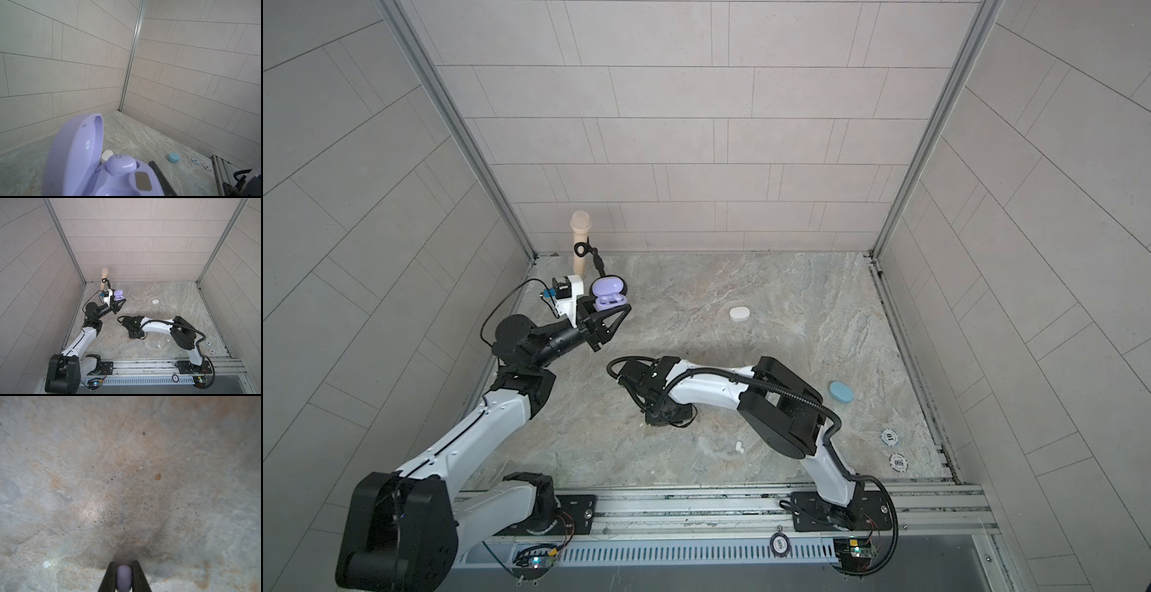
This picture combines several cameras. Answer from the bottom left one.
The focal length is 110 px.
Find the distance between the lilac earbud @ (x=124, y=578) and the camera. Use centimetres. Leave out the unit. 8.0
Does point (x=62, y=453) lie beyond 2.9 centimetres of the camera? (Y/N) Y
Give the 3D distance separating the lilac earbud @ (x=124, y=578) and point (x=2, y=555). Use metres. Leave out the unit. 0.114
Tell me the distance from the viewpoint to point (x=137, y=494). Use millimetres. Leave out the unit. 77
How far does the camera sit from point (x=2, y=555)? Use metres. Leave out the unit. 0.092
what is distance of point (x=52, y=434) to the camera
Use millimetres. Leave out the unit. 68
